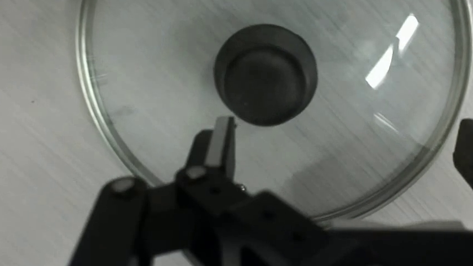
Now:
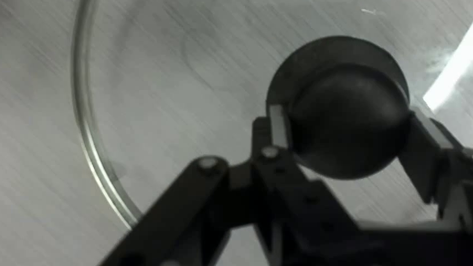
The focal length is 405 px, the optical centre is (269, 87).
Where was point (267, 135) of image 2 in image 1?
on the gripper
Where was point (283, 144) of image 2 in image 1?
on the gripper
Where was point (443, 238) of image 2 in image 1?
on the gripper
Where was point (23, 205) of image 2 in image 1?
out of view
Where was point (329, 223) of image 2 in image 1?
on the gripper
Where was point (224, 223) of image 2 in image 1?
on the gripper
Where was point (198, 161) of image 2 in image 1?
on the gripper
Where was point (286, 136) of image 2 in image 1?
on the gripper
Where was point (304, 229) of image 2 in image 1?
on the gripper
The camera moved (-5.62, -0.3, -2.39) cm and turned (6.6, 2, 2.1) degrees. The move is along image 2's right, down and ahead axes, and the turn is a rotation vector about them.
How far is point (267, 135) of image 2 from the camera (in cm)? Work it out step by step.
Same point in image 1: it moves with the camera, so can't triangulate
Estimated depth ~ 14.3 cm
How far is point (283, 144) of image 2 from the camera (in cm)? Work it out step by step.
Same point in image 1: it moves with the camera, so can't triangulate
Estimated depth ~ 13.2 cm
